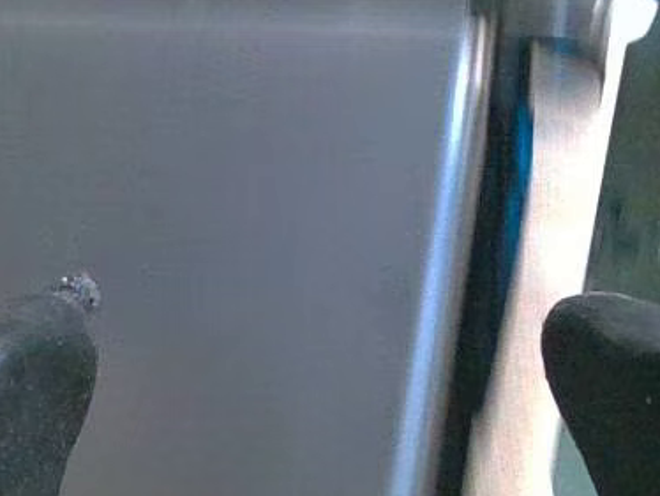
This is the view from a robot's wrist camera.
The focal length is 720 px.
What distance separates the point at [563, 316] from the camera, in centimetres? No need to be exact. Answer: 9 centimetres
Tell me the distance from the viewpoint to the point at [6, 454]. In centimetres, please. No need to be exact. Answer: 7 centimetres
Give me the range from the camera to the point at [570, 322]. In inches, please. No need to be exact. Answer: 4 inches
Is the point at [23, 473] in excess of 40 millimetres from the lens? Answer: yes
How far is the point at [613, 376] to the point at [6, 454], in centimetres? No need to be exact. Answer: 7 centimetres
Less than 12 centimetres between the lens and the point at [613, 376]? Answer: yes
